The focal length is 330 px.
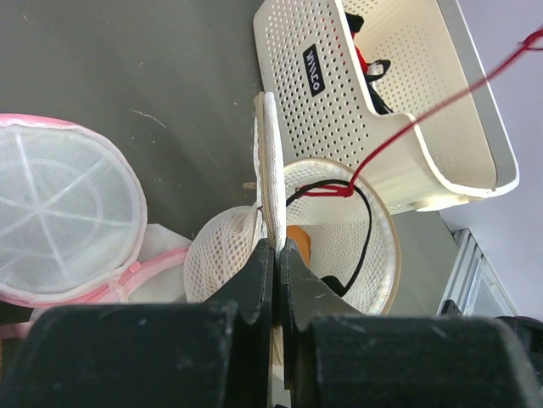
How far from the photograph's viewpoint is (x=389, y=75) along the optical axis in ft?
1.908

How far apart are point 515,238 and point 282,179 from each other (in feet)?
2.524

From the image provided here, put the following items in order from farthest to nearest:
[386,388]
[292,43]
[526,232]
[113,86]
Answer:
1. [526,232]
2. [292,43]
3. [113,86]
4. [386,388]

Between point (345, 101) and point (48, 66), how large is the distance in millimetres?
288

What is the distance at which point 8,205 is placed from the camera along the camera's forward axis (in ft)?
0.783

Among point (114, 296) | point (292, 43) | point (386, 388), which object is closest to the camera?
point (386, 388)

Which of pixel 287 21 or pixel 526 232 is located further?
pixel 526 232

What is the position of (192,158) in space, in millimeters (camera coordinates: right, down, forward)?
(-93, -51, 370)

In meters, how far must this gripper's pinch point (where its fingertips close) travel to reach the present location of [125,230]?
0.185

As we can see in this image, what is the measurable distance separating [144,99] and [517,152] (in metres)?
0.652

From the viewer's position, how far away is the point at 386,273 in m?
0.283

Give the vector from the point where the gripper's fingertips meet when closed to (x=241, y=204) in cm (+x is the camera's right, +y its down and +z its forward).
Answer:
(-4.2, -1.9, 24.5)

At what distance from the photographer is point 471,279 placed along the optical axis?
0.694 metres

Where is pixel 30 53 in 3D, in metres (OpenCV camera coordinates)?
(-0.223, -0.137, 0.298)

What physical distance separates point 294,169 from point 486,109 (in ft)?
1.166

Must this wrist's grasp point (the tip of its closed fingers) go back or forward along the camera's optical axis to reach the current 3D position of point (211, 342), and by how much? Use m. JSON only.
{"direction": "back", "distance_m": 0.117}

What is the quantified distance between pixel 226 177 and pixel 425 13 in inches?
16.65

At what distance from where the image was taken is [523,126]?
23.27 inches

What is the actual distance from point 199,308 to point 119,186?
0.295m

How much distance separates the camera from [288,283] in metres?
0.092

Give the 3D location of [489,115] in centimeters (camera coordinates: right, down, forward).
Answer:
(30.6, -12.7, 46.8)

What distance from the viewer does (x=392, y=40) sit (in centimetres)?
56.8

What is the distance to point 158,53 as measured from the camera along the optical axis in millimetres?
381

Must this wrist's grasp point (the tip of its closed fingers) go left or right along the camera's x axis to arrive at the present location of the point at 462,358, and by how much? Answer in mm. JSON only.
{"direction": "right", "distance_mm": 16}

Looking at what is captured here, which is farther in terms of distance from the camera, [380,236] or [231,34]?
[231,34]

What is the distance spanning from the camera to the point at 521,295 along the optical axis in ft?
2.497
